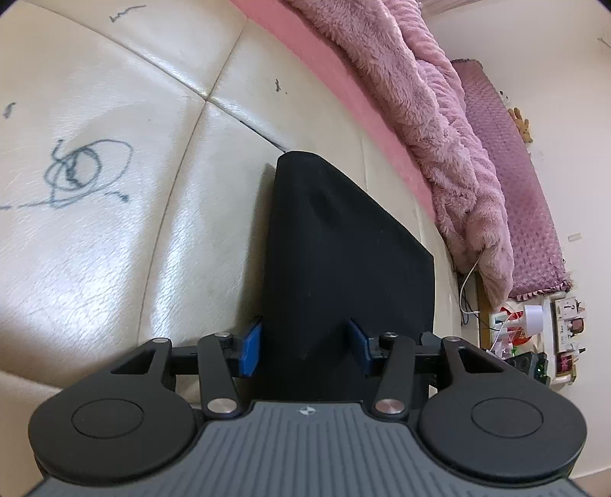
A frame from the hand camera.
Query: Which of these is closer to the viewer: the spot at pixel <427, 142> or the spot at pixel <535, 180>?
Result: The spot at pixel <427, 142>.
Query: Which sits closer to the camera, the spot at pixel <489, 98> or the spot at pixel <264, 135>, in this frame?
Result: The spot at pixel <264, 135>.
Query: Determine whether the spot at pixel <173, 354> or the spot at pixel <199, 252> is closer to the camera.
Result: The spot at pixel <173, 354>.
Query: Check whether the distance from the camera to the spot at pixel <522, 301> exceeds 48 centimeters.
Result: Yes.
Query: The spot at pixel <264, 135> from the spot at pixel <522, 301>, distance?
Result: About 147.6 centimeters.
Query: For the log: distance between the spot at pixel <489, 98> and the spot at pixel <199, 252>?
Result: About 223.4 centimeters.
